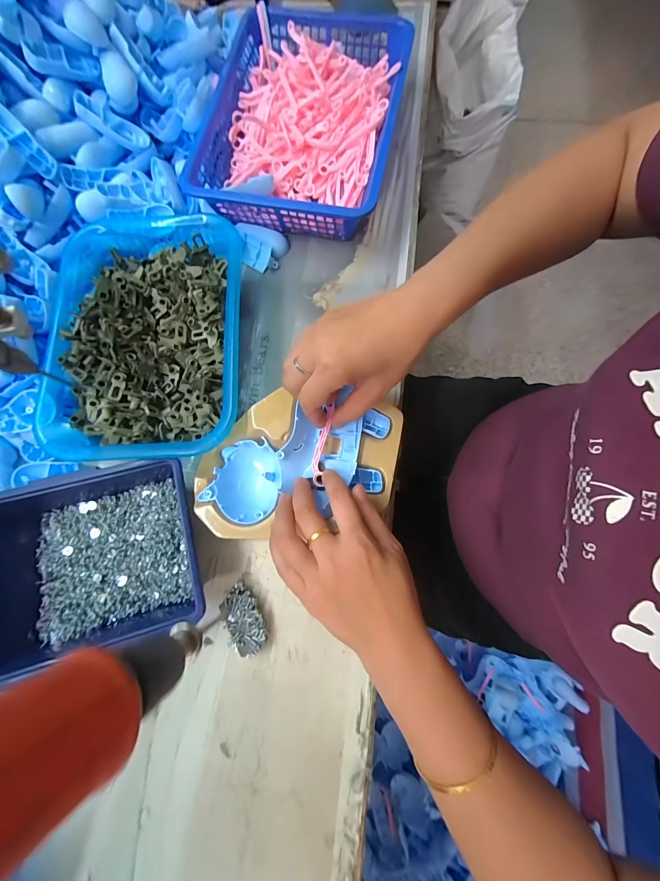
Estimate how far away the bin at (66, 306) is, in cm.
31.9
